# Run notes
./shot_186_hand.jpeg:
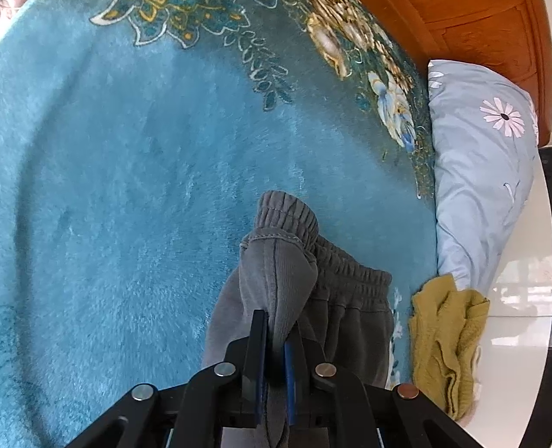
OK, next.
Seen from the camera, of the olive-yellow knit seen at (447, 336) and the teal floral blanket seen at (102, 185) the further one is the olive-yellow knit.
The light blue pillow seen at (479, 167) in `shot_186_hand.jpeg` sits 522 mm from the camera.
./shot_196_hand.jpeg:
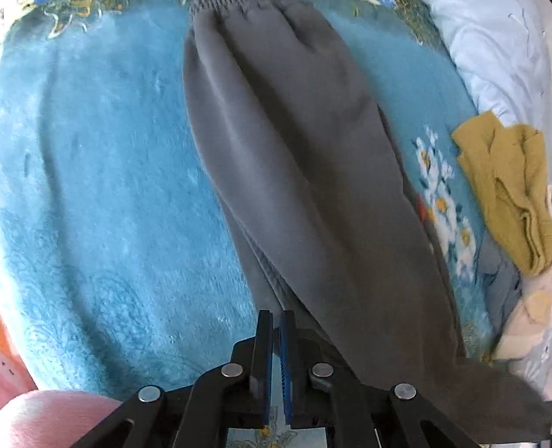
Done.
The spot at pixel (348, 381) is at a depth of 63 mm.
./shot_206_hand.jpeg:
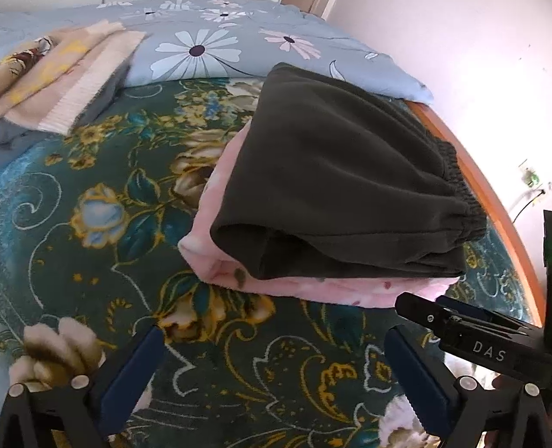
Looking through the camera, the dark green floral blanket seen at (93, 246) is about 198 mm away.
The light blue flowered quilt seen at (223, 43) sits 375 mm from the camera.
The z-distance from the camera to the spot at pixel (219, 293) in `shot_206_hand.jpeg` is 208 mm.
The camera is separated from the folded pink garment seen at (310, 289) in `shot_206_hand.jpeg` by 209 mm.
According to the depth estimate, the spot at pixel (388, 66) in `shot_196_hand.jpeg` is 297 mm from the camera.
